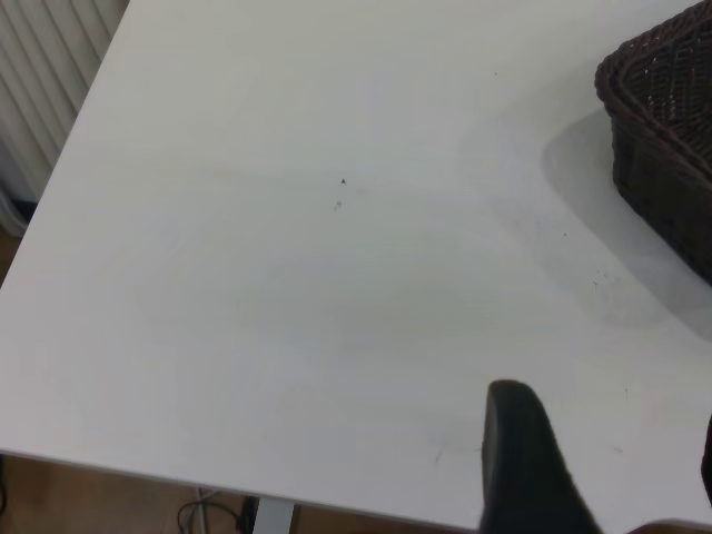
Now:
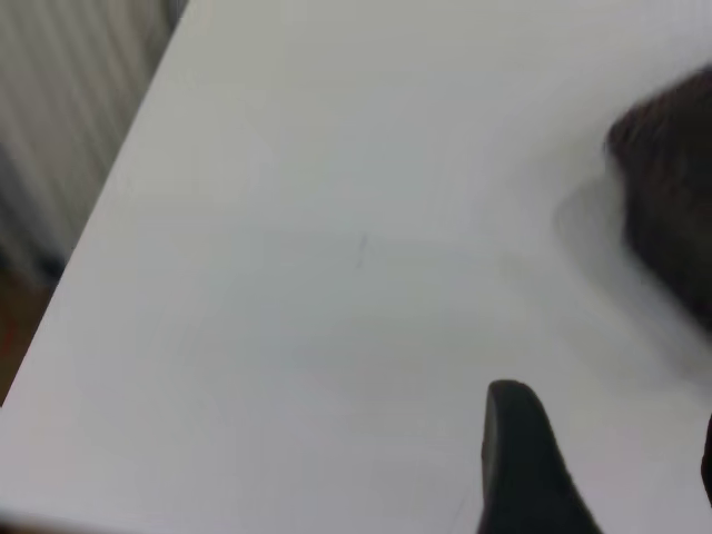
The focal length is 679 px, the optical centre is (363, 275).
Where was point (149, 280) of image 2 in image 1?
[125, 227]
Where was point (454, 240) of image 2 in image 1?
[439, 184]
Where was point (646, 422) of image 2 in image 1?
[632, 364]
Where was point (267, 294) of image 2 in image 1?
[248, 240]
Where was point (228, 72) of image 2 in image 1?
[202, 8]
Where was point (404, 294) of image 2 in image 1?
[388, 239]
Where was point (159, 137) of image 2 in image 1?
[131, 77]
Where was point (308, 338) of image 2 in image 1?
[291, 285]
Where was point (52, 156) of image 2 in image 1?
[22, 100]
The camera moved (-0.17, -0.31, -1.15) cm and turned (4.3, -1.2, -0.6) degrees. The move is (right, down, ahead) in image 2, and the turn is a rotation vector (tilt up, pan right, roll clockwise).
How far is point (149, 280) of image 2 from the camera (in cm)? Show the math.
Same point in image 1: (125, 227)
Lens distortion: small
With the camera's turn undone = (125, 227) rotated by (-4.3, 1.2, 0.6) degrees = (142, 276)
Shift in x = 142 − 149 = -7 px, too small to triangulate
Depth ≈ 51.7 cm
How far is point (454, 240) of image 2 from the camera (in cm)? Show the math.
Same point in image 1: (439, 184)
Lens distortion: small
With the camera's turn undone = (439, 184) rotated by (-4.3, 1.2, 0.6) degrees = (454, 236)
Shift in y = 236 − 240 = -4 px, too small to triangulate
Depth ≈ 53.6 cm
